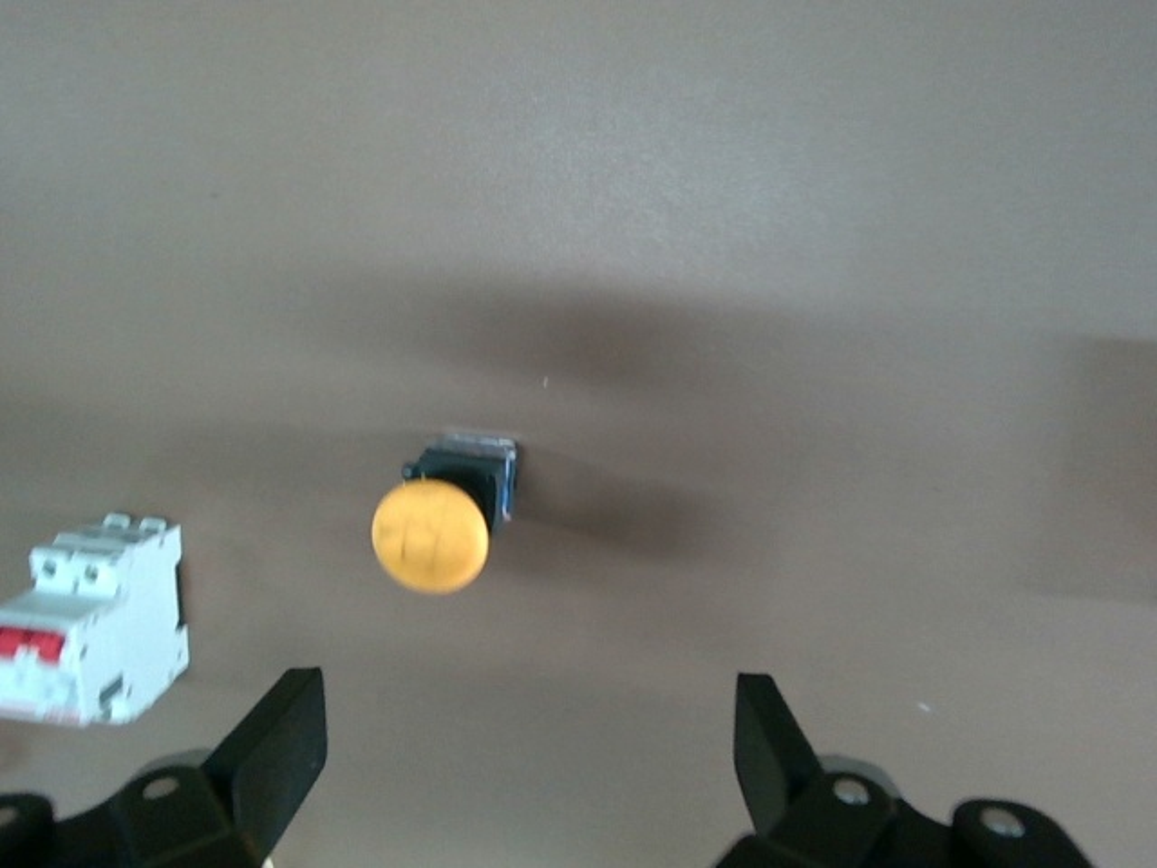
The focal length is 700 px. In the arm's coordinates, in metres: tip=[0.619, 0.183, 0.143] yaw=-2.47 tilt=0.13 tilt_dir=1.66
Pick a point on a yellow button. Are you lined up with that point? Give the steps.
Yellow button: at (431, 534)
Going straight down, the gripper lands at: (578, 499)
Offset right in the image ≈ -0.043 m
Offset up in the image ≈ 0.013 m (measured in the arm's xy plane; from this camera angle, the point appears below the landing spot)
Image right, in the arm's axes = (cos(yaw), sin(yaw)) = (cos(-2.47), sin(-2.47)) = (-0.783, -0.622)
Image up, in the arm's axes = (-sin(yaw), cos(yaw)) = (0.622, -0.783)
Move = offset right × image right + offset up × image up = -0.043 × (-0.783, -0.622) + 0.013 × (0.622, -0.783) = (0.042, 0.017) m
Goal = tip + move = (0.619, 0.183) + (0.042, 0.017) = (0.661, 0.200) m
Distance to move = √(0.042² + 0.017²) = 0.045 m
Lined up (within 0.02 m)? 0.045 ≥ 0.02, so no
